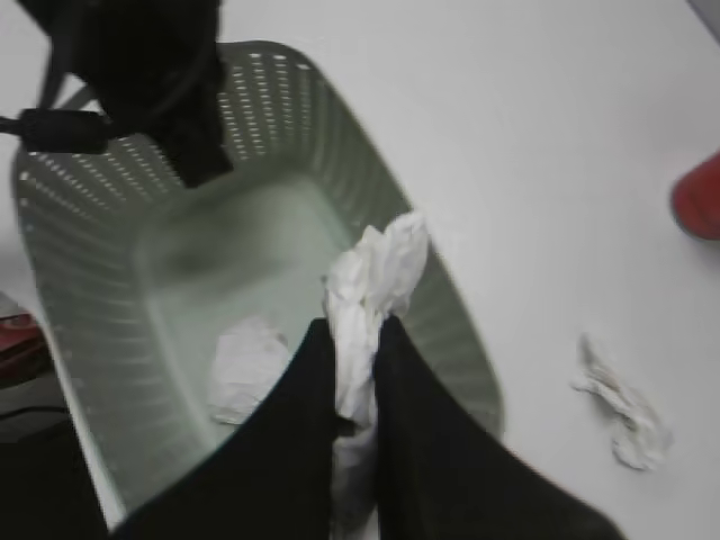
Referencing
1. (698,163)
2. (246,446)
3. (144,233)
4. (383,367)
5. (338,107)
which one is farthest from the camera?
(698,163)

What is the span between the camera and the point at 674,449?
14.14 inches

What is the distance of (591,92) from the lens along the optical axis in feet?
1.383

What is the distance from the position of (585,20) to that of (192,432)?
0.410m

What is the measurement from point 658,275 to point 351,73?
26.7 cm

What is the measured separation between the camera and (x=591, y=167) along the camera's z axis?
0.407m

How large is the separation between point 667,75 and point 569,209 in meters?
0.135

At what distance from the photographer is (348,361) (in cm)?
10.3

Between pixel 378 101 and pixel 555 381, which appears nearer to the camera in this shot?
pixel 555 381

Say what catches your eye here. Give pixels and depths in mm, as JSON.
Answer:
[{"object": "basket", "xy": [102, 293], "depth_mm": 306}]

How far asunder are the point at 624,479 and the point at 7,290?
1.322 ft

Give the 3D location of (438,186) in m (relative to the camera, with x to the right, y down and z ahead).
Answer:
(0.056, -0.047, 0.405)

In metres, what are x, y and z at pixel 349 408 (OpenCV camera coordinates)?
(-0.002, 0.029, 0.100)

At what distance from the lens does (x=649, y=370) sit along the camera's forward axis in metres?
0.371

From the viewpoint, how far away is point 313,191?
0.380 metres

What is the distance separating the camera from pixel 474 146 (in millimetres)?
413

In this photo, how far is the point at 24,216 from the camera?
0.255 metres

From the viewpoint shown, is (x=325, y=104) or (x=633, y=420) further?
(x=633, y=420)
